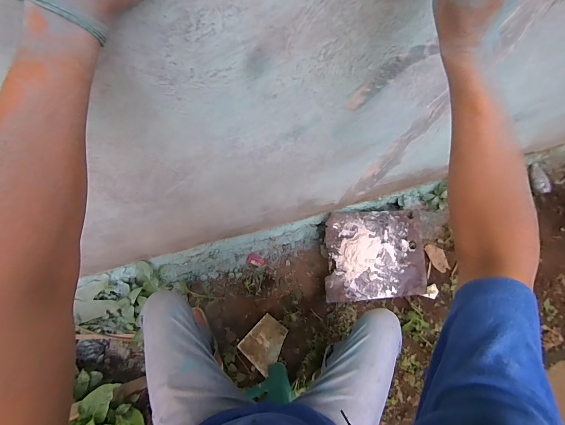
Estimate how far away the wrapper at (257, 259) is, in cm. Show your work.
Opposite edges: (247, 257), (265, 263)
Physical span ≈ 8.0 cm
Span in pixels = √((265 - 247)² + (263 - 257)²) = 19 px
Focal length ≈ 290 px
Distance = focal length · physical span / span in pixels = 290 · 8.0 / 19 = 122.1 cm
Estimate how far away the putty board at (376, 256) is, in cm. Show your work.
Opposite edges: (325, 277), (426, 277)
Physical span ≈ 40.8 cm
Span in pixels = 426 - 325 = 101 px
Distance = focal length · physical span / span in pixels = 290 · 40.8 / 101 = 117.1 cm
